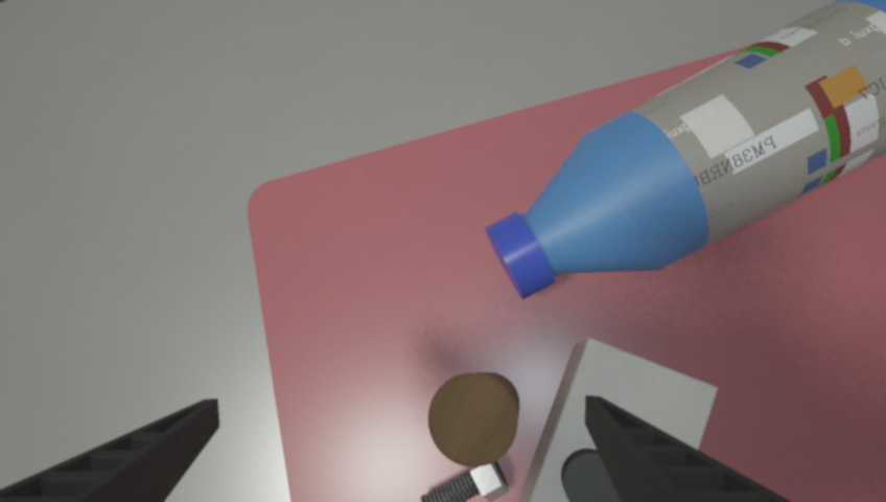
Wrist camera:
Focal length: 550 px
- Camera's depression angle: 75 degrees
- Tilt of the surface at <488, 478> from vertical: 90 degrees
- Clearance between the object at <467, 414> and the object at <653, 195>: 2.8 cm
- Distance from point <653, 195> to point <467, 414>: 9.0 cm
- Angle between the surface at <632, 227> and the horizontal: 41 degrees
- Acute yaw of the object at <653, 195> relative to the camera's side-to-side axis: 27 degrees
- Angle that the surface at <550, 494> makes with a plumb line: 90 degrees
